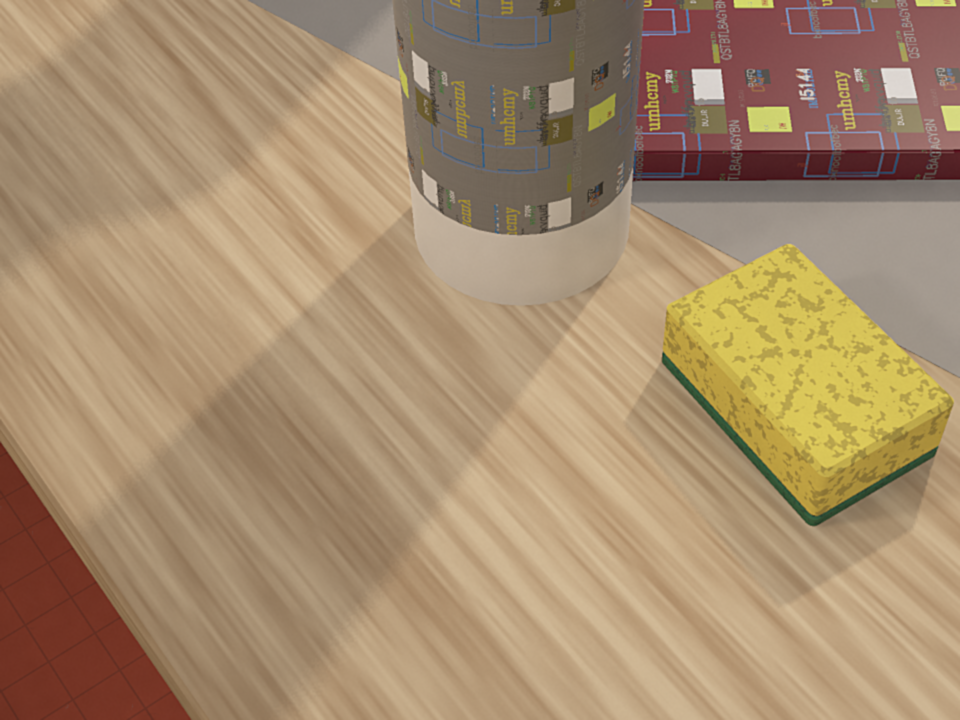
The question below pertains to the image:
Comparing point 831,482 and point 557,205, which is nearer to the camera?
point 831,482

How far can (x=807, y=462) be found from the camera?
1.655 feet

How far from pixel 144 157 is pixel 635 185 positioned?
8.30 inches

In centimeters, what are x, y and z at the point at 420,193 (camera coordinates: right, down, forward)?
(-2.3, -6.3, 57.5)

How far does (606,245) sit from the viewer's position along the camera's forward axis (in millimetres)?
586

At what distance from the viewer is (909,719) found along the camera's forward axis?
47.9cm

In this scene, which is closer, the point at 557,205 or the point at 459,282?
the point at 557,205

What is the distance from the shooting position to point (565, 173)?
540mm

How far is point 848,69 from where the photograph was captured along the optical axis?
64.7 centimetres

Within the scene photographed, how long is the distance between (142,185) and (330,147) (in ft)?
0.267

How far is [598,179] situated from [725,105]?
11.1cm

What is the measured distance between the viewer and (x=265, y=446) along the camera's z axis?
554 mm

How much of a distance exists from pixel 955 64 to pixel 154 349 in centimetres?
35.7

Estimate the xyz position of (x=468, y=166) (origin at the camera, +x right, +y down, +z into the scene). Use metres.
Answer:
(-0.004, -0.069, 0.539)

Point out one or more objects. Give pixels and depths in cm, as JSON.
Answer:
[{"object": "sponge", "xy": [804, 383], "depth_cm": 52.2}]

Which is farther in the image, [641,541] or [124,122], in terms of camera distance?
[124,122]

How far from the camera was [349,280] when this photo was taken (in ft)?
1.979

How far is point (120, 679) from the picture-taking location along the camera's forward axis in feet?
4.466
